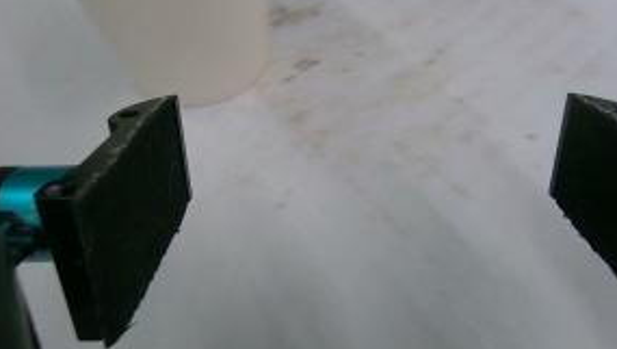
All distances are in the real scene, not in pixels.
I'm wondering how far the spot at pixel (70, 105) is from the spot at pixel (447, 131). About 13.4 cm.
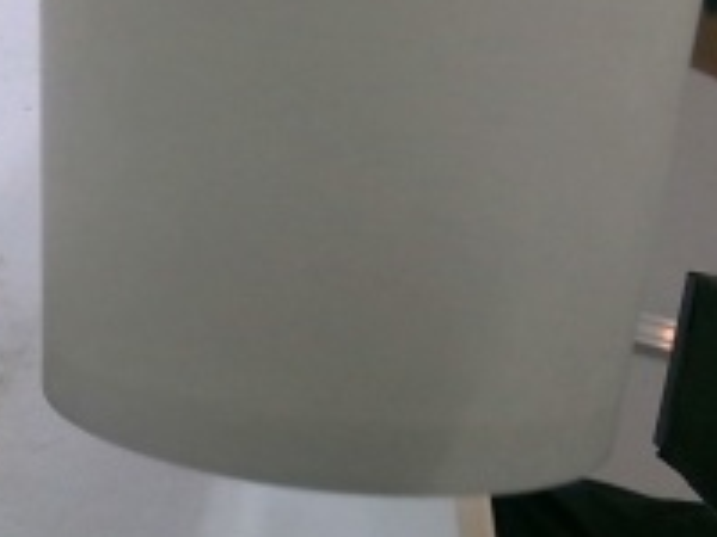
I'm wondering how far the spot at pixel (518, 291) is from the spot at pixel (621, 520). About 34.0 cm.
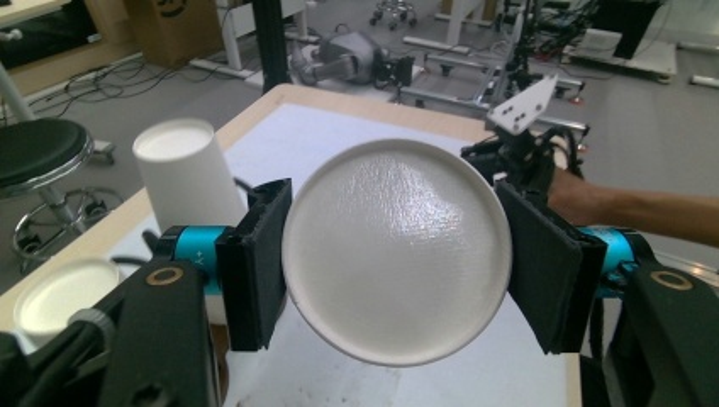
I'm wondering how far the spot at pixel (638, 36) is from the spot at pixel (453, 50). About 114.8 cm.
